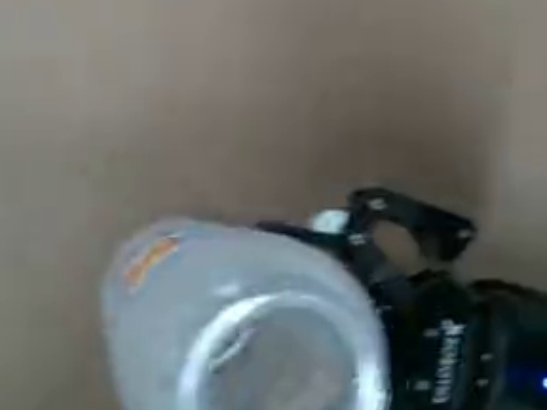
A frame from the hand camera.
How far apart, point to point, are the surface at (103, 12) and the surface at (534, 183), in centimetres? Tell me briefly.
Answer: A straight line from the surface at (103, 12) to the surface at (534, 183) would be 30.1cm long.
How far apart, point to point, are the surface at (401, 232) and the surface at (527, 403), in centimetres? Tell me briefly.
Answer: A straight line from the surface at (401, 232) to the surface at (527, 403) would be 11.8cm long.
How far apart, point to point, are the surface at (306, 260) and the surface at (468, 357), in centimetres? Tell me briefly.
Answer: A straight line from the surface at (306, 260) to the surface at (468, 357) would be 12.8cm long.
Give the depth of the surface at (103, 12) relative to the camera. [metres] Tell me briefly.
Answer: Looking through the camera, the surface at (103, 12) is about 0.424m away.
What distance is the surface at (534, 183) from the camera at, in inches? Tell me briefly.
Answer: In camera coordinates, the surface at (534, 183) has a depth of 19.6in.
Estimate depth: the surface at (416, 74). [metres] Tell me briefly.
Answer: From where the picture was taken, the surface at (416, 74) is about 0.475m away.
